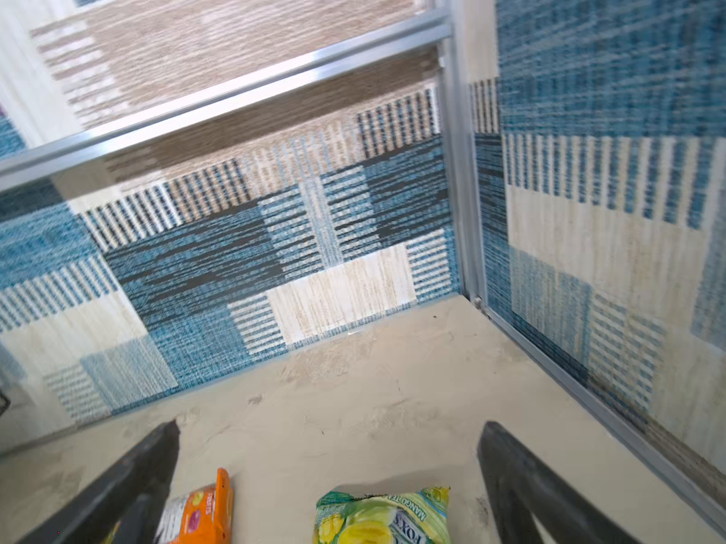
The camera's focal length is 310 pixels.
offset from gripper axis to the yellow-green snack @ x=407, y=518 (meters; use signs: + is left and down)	[-0.065, 0.188]
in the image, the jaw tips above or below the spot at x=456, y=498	above
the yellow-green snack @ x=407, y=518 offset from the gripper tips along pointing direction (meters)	0.071
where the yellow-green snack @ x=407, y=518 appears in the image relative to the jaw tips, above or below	below
